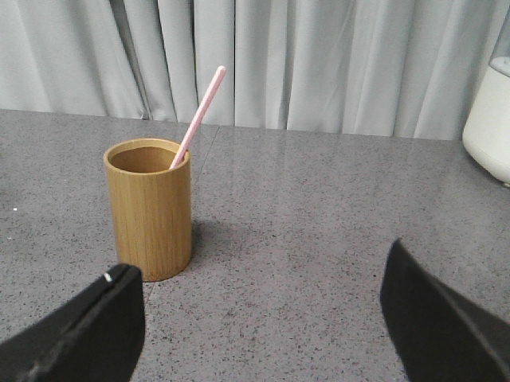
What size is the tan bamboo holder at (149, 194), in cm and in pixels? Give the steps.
Real size ≈ 15.1 cm
Opposite edges: (146, 138), (148, 281)
Apparent size = √((148 - 146)² + (281 - 138)²) = 143 px
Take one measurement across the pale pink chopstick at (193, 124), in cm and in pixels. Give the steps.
Real size ≈ 11.1 cm
Opposite edges: (172, 168), (223, 66)
Apparent size = √((223 - 172)² + (168 - 66)²) = 114 px
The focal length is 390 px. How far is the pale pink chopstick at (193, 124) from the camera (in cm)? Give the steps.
Depth = focal length · real size / apparent size = 390 · 11.1 / 114 = 38.0 cm
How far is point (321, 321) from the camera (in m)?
0.38
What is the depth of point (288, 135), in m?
0.78
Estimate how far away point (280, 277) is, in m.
0.43
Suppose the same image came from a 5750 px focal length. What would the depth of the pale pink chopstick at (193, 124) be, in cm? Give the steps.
Depth = focal length · real size / apparent size = 5750 · 11.1 / 114 = 559.9 cm
